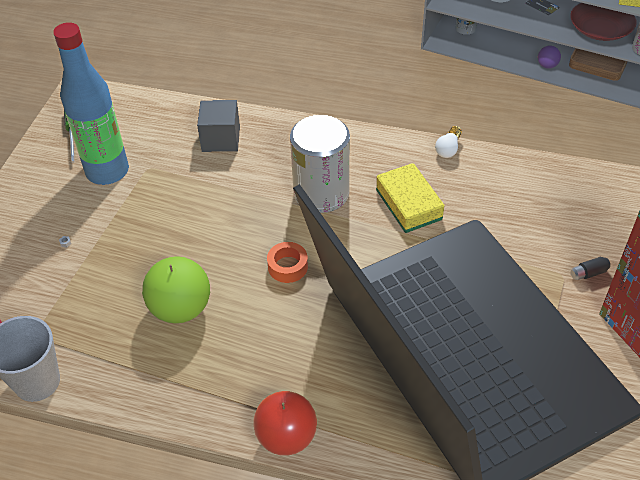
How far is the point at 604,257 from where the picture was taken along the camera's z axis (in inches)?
41.93

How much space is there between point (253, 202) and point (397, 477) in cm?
42.1

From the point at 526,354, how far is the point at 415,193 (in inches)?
10.19

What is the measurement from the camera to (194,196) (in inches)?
45.79

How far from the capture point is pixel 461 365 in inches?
38.36

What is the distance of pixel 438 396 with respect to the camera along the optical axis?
29.56 inches

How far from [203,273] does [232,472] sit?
0.910 metres

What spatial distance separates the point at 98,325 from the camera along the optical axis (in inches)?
40.66

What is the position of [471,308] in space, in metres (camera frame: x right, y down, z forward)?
(0.177, 0.080, 1.022)

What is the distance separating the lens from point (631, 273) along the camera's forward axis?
94.4 centimetres

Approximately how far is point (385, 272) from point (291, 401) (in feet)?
0.767

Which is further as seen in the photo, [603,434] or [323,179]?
[323,179]

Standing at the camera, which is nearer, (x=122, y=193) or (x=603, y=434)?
(x=603, y=434)

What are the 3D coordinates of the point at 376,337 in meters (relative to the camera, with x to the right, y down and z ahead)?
(0.059, 0.102, 0.916)

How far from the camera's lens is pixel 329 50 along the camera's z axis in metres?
2.687

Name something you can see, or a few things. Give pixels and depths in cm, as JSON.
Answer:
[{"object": "bottle", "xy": [89, 111], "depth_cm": 108.4}, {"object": "sponge", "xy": [409, 197], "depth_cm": 111.8}]

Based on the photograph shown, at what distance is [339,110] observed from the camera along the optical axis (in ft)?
8.238

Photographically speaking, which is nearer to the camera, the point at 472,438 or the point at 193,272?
the point at 472,438
